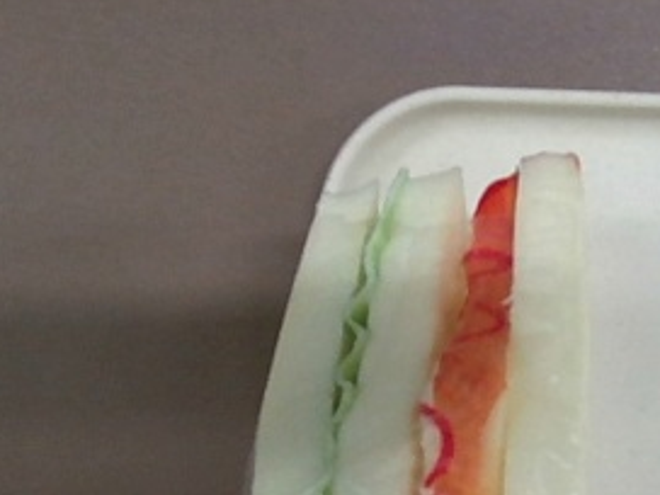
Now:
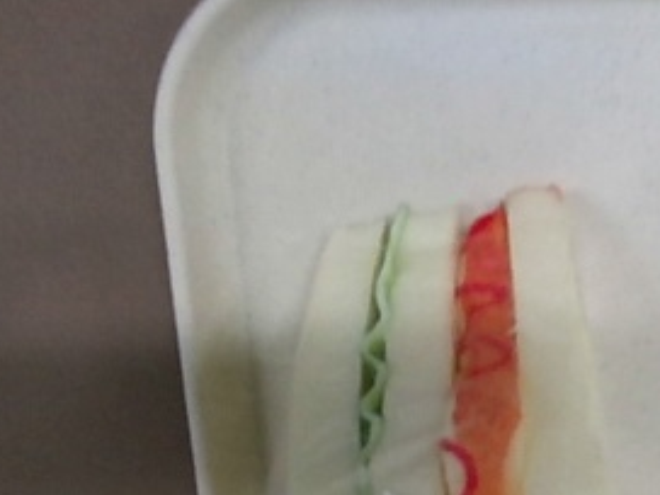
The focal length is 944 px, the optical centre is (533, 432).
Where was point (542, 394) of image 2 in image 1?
moved
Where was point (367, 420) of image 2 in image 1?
moved
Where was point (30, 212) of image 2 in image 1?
[210, 258]
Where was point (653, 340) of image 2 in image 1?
out of view
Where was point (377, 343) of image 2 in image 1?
moved
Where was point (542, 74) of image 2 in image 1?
[614, 187]
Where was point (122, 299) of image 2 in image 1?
[275, 329]
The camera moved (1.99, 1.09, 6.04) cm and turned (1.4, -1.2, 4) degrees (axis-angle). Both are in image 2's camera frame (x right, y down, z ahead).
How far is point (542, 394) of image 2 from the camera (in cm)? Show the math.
In image 1: it moved, so can't triangulate
Depth ≈ 15.5 cm
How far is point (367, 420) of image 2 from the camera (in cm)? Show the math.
In image 1: it moved, so can't triangulate
Depth ≈ 15.2 cm
